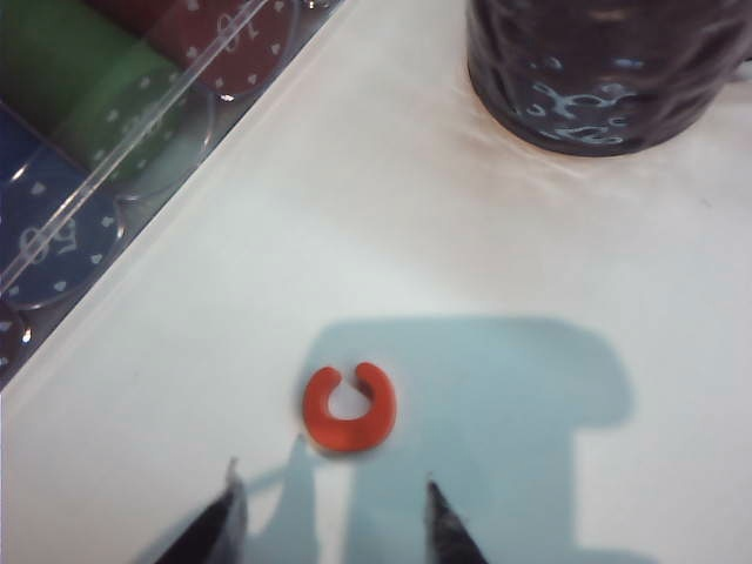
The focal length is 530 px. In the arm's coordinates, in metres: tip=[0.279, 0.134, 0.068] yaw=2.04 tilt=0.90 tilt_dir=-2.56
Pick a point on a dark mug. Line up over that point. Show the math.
Dark mug: pixel (605, 71)
Where the gripper would land: (371, 483)
Gap right in the picture ≈ 0.056 m
Gap up in the picture ≈ 0.086 m
Picture right, in the arm's axes = (cos(yaw), sin(yaw)) = (cos(2.04), sin(2.04)) = (-0.452, 0.892)
Picture up, in the arm's axes = (-sin(yaw), cos(yaw)) = (-0.892, -0.452)
Move = gap right * picture right + gap up * picture up = 0.056 * (-0.452, 0.892) + 0.086 * (-0.892, -0.452) = (-0.102, 0.011) m
Goal = tip + move = (0.279, 0.134) + (-0.102, 0.011) = (0.177, 0.145) m
Length of the move = sqrt((-0.102)^2 + 0.011^2) = 0.103 m
Lined up before moving (within 0.02 m)? 0.103 >= 0.02, so no
